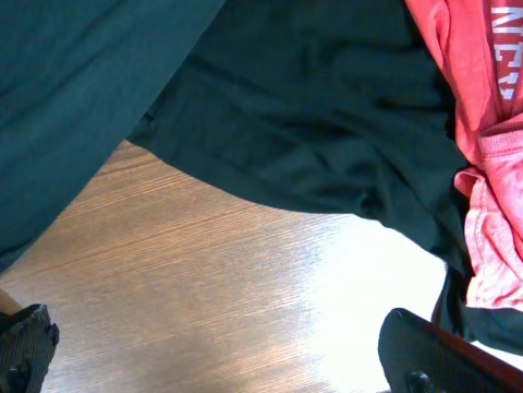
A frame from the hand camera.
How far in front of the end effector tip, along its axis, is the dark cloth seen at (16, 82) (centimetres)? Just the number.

28.4

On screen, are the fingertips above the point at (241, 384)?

yes

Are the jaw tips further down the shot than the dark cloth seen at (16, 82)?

yes

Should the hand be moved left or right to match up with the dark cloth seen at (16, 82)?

left

